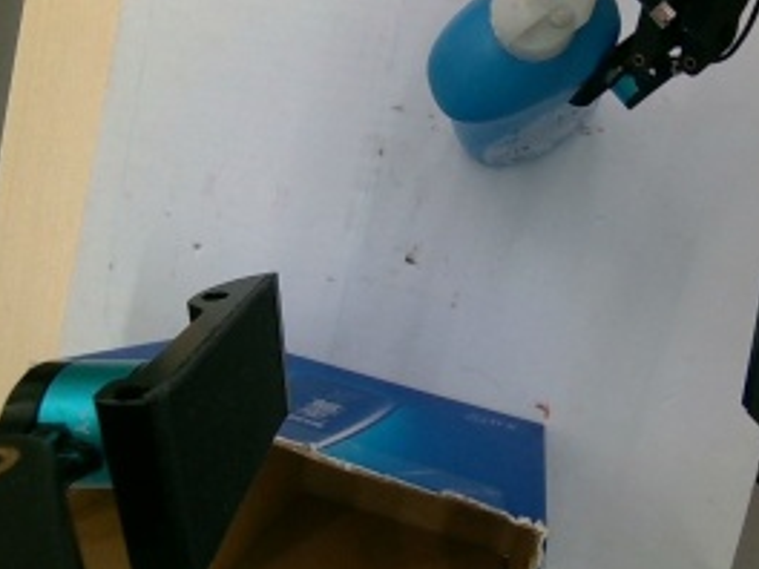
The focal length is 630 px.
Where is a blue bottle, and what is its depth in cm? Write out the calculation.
Pixel: (501, 96)
Opposite edges: (429, 76), (584, 79)
Size in the image = √((584 - 429)² + (79 - 76)²) = 155 px
Actual size ≈ 6.8 cm
Distance = focal length · actual size / size in the image = 630 · 6.8 / 155 = 27.6 cm
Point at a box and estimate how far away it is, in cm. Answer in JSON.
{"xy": [389, 533], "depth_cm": 41.9}
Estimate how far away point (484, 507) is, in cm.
26.4
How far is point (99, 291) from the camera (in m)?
0.456
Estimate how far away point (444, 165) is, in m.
0.423
